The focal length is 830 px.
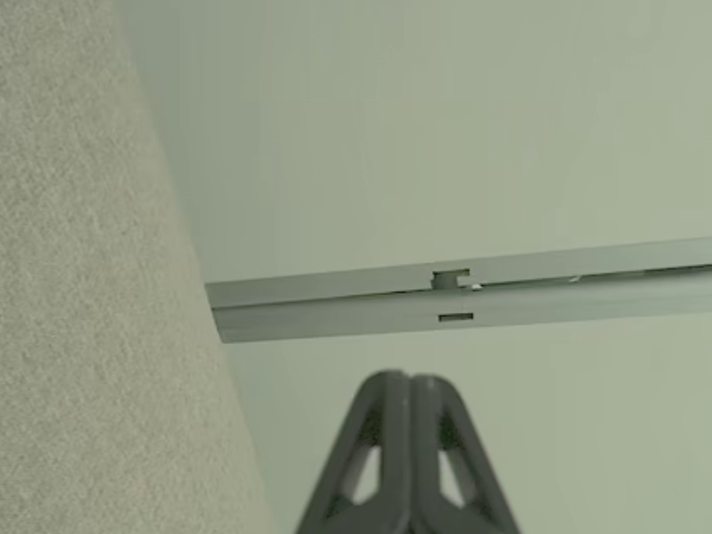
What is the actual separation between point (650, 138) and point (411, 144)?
0.196 m

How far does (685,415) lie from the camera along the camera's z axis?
0.793m

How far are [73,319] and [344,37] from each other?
1.499 ft

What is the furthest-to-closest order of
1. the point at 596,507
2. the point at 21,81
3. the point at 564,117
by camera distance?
the point at 596,507 → the point at 564,117 → the point at 21,81

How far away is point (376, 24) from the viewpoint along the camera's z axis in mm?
660

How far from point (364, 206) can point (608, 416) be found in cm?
32.7

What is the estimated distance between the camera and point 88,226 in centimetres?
27.9

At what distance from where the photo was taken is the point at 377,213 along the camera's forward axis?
2.406 feet

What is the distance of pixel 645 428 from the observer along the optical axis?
0.805m

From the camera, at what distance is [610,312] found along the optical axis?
2.476 feet

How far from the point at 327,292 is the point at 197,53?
24.1 centimetres

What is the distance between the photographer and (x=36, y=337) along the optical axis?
0.790ft

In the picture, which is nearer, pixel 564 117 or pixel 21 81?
pixel 21 81

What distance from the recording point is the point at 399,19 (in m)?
0.656

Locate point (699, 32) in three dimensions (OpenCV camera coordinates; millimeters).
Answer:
(263, -179, 639)

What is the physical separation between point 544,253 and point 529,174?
0.077 metres

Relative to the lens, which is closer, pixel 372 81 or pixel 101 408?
pixel 101 408

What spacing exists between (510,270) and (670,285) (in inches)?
5.75

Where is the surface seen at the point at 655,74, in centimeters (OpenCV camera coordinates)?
(23.6, -15.1, 65.6)

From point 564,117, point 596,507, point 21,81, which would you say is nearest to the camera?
point 21,81

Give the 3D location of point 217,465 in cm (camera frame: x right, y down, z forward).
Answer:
(-6.4, 9.2, 37.3)

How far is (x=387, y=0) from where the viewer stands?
2.136 ft

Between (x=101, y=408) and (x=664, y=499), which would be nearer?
(x=101, y=408)
